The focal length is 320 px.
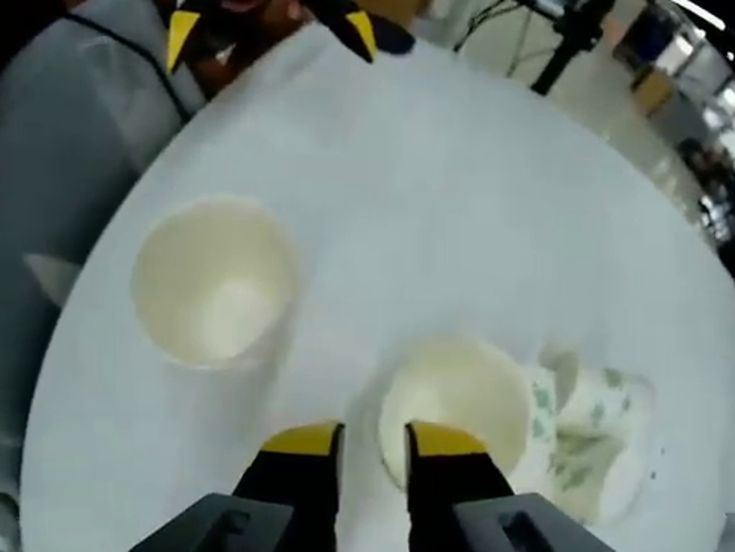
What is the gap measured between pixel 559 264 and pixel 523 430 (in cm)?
20.3

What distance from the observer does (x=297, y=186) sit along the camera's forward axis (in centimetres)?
24.1

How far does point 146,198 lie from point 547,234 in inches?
14.35

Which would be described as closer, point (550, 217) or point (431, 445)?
point (431, 445)

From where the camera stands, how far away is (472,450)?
8.5cm

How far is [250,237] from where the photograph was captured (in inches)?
5.64

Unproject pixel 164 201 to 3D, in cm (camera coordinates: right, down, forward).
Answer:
(-16.1, -6.0, 21.4)

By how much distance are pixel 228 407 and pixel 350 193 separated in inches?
7.06

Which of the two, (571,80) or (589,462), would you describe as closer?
(589,462)

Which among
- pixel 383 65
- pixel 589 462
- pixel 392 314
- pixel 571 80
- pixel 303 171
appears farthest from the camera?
pixel 571 80

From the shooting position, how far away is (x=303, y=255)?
22.0 cm

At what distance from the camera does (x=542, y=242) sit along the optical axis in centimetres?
27.4

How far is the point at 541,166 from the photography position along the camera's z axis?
0.322 m

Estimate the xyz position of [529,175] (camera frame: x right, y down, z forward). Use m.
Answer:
(0.177, -0.111, 0.308)

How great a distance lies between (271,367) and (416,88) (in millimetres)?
332

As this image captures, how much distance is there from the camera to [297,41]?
33.2 cm

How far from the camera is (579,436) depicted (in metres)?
0.160

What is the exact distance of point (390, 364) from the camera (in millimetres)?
203

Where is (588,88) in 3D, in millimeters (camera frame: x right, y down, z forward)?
(2369, -2044, 2400)

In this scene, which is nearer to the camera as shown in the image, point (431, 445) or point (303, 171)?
point (431, 445)

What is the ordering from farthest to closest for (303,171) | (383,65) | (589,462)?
(383,65)
(303,171)
(589,462)

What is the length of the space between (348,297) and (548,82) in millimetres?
600

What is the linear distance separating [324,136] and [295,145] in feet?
0.093
